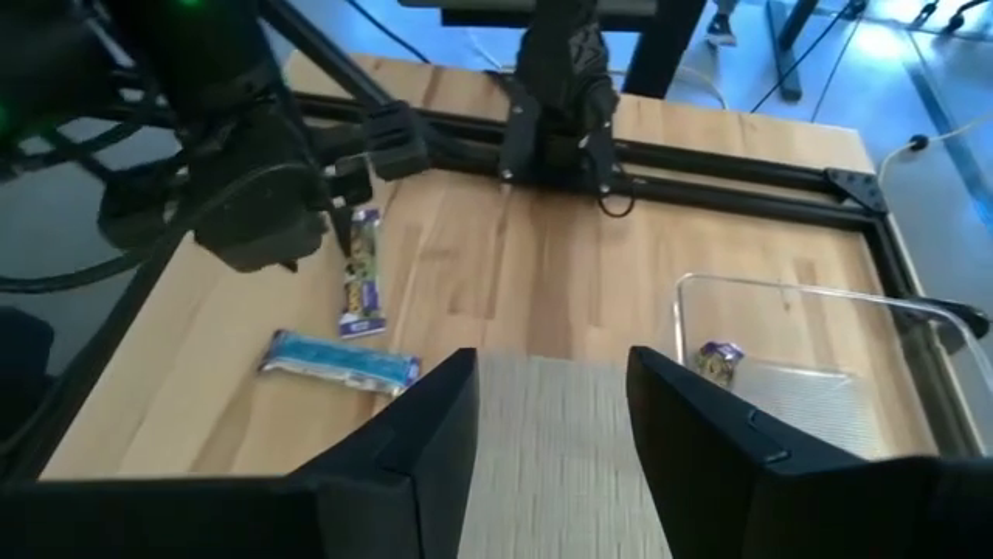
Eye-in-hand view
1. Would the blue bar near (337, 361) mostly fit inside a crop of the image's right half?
no
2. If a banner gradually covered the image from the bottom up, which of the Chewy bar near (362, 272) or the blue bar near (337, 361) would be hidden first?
the blue bar
